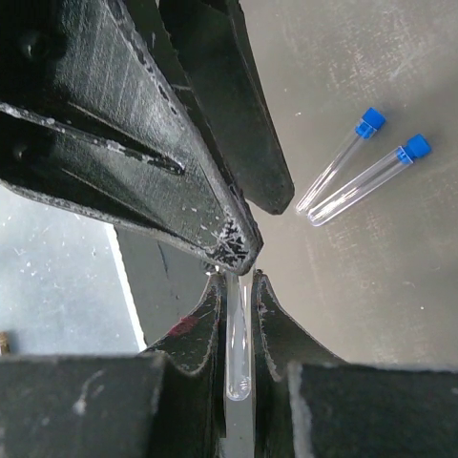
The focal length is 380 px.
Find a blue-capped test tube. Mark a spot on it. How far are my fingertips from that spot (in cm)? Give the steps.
Where the fingertips would meet: at (243, 283), depth: about 14.9 cm
Blue-capped test tube: at (372, 119), depth: about 22.8 cm
Forward = object depth - fingertip depth = 22.8 - 14.9 = 7.9 cm
Right of the fingertips: about 7.7 cm
Down from the fingertips: about -8.9 cm
Total distance = sqrt(forward^2 + right^2 + down^2) = sqrt(7.9^2 + 7.7^2 + (-8.9)^2) = 14.2 cm
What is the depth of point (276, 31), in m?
0.274
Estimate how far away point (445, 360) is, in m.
0.221
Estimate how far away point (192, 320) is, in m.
0.097
